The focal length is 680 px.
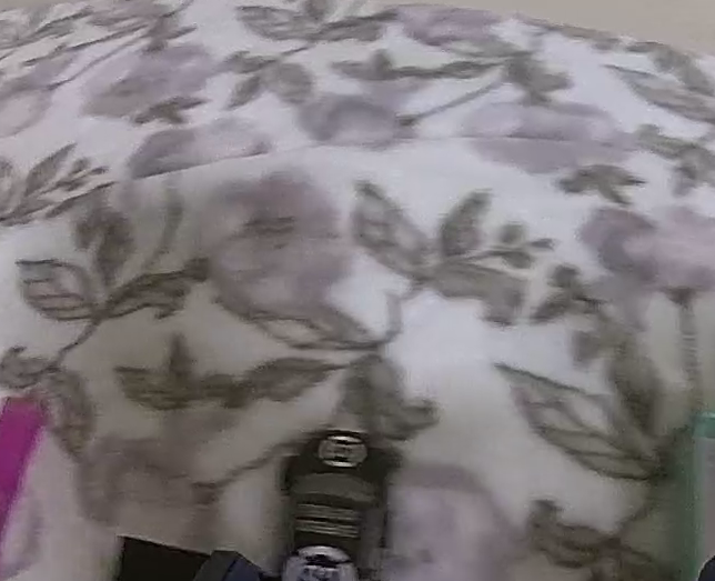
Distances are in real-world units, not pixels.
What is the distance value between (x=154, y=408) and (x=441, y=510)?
0.344 ft

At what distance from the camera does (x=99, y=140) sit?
32.0 cm

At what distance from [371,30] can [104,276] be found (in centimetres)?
19.0

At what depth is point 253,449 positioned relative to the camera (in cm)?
21.7

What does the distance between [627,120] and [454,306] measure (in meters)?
0.138

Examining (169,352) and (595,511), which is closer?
(595,511)

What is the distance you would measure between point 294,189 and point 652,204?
0.486 ft

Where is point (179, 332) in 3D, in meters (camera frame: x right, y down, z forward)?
(-0.066, 0.014, 0.246)

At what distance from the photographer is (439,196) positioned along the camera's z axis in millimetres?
272

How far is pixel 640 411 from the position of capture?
0.693 ft

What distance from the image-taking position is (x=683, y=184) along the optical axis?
26.9cm

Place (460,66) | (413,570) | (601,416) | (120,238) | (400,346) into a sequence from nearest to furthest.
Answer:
(413,570), (601,416), (400,346), (120,238), (460,66)

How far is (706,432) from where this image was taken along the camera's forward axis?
0.594ft

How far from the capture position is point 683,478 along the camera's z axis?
0.586 feet

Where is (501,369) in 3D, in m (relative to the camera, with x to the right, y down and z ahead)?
(0.048, 0.026, 0.225)

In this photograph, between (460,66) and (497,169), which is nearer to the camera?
(497,169)

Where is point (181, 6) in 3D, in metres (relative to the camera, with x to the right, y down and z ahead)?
(-0.113, -0.176, 0.389)

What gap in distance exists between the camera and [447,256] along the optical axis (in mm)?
254

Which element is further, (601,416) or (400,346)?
(400,346)

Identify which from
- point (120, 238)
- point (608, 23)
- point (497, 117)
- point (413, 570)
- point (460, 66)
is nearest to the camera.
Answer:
point (413, 570)

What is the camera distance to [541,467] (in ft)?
0.670

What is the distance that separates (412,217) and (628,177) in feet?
0.314

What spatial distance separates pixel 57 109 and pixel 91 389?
18.5 cm
